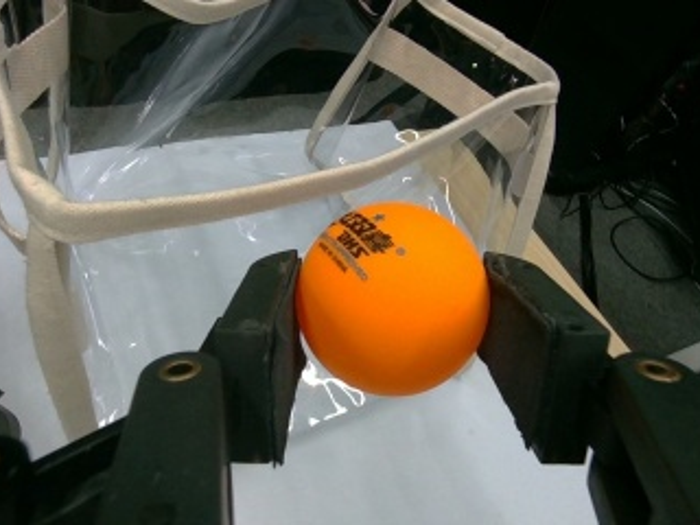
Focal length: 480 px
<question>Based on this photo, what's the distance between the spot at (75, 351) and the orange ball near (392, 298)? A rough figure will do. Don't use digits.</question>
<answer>eleven centimetres</answer>
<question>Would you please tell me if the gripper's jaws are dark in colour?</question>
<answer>Yes, they are dark.</answer>
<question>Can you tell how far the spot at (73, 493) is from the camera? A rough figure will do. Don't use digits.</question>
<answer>six centimetres</answer>
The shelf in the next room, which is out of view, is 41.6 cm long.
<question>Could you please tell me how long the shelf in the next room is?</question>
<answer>The shelf in the next room is 41.6 cm long.</answer>
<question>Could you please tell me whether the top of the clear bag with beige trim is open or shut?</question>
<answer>The top of the clear bag is open.</answer>
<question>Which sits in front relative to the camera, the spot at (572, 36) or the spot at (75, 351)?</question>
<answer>the spot at (75, 351)</answer>
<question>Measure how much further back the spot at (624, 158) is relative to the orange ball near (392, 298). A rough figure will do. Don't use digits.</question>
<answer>one hundred fifty-four centimetres</answer>
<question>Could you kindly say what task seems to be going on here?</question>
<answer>The gripper is holding an orange ball, seemingly to move it into or out of a clear bag.</answer>
